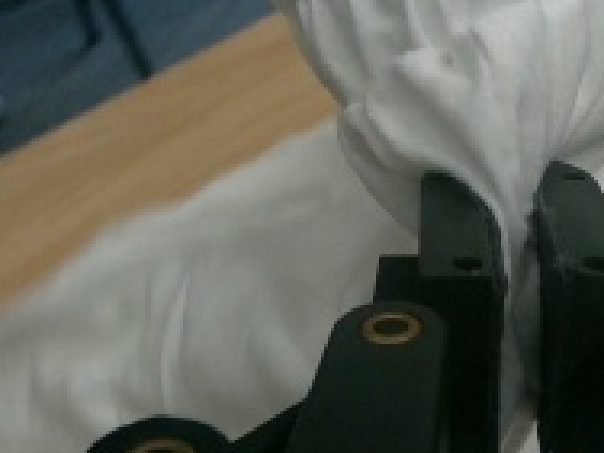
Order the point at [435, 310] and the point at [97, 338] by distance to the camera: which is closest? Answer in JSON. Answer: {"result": "point at [435, 310]"}
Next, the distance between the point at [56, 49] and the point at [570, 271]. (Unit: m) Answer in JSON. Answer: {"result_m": 1.766}
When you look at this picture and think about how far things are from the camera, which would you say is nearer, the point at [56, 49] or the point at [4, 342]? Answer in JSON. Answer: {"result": "point at [4, 342]"}
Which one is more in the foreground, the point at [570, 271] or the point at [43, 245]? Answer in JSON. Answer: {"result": "point at [570, 271]"}
